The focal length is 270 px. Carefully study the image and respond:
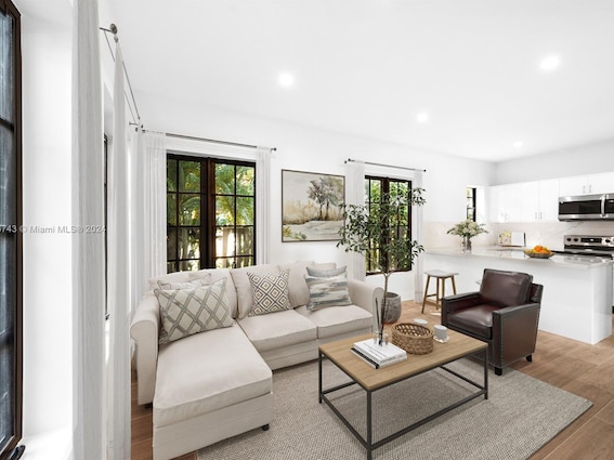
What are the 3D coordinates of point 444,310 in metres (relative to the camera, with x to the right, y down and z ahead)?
(1.44, 0.84, 2.81)

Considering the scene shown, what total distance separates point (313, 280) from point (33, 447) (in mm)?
2242

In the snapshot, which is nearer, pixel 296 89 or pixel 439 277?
pixel 296 89

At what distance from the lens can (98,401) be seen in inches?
39.4

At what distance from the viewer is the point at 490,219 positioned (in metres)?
5.82

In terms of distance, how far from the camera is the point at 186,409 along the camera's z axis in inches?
61.5

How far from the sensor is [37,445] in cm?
132

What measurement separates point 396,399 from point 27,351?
2284 mm

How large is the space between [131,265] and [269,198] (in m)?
1.64

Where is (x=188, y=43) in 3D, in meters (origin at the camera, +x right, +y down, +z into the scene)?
(-0.92, -1.45, 2.15)

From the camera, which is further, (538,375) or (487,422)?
(538,375)

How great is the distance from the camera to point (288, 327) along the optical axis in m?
2.51

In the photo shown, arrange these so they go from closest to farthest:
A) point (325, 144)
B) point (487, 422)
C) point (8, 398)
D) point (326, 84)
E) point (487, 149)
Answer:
point (8, 398) → point (487, 422) → point (326, 84) → point (325, 144) → point (487, 149)

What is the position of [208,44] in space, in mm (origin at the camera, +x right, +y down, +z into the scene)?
(-767, -1445, 2150)

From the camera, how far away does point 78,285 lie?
3.06 ft

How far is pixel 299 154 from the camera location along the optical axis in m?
3.81

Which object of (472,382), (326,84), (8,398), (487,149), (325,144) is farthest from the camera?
(487,149)

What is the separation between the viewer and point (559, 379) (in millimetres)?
2309

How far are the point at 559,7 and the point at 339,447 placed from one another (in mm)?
3075

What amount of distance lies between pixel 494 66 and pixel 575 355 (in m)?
2.95

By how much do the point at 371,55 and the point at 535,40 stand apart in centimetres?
119

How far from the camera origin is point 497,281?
290cm

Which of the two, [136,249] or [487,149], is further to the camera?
[487,149]
